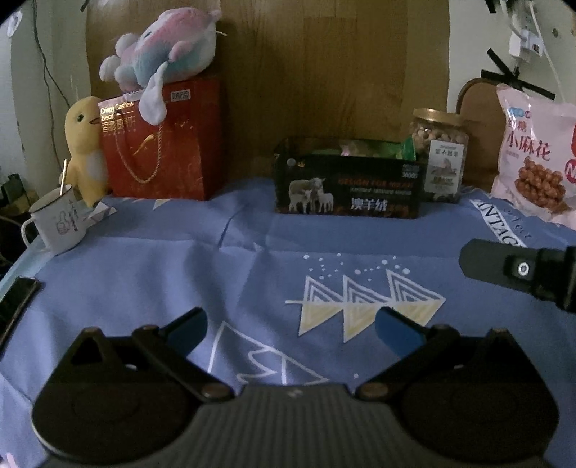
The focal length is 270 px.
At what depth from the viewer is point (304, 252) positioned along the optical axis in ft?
0.934

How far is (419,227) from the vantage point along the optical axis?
324 millimetres

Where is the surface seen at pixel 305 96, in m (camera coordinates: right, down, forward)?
(0.016, -0.256, 0.412)

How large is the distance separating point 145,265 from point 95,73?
1.687ft

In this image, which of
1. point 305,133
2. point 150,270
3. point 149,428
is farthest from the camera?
point 305,133

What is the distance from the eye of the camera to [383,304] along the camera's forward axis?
0.734ft

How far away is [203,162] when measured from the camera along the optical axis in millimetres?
384

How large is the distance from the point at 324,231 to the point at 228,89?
32.1 cm

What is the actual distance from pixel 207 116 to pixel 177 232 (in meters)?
0.186

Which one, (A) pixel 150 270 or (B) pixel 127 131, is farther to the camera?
(B) pixel 127 131

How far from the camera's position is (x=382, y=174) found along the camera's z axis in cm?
31.8

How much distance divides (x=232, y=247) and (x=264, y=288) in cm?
7.7

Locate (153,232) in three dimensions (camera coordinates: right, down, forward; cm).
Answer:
(-19.1, -1.8, 32.5)

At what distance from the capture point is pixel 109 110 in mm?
330

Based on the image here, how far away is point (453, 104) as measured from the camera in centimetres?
37.9

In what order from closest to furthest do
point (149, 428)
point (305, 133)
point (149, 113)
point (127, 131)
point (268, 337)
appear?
point (149, 428) < point (268, 337) < point (149, 113) < point (127, 131) < point (305, 133)

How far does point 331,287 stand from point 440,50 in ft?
1.470

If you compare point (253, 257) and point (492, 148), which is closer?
point (253, 257)

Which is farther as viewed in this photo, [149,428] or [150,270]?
[150,270]

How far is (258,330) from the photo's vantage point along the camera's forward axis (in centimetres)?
20.5

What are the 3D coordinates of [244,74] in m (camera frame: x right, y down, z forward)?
(-0.089, -0.299, 0.396)

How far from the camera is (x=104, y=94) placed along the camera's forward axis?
40.7 cm

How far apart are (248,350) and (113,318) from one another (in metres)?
0.143
